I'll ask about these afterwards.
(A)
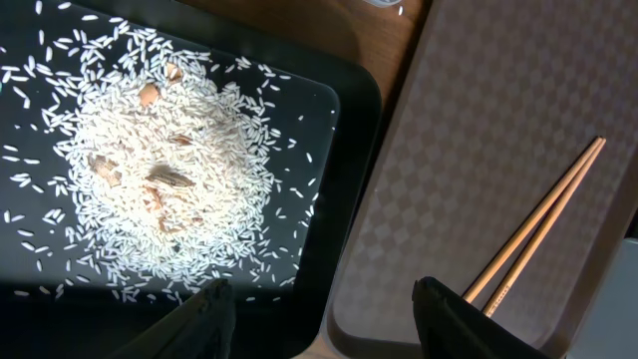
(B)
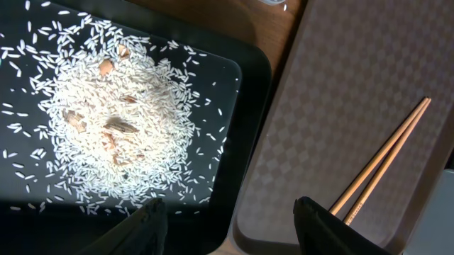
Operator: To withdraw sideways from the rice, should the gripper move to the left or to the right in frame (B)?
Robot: right
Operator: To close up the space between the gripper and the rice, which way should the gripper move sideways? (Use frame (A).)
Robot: left
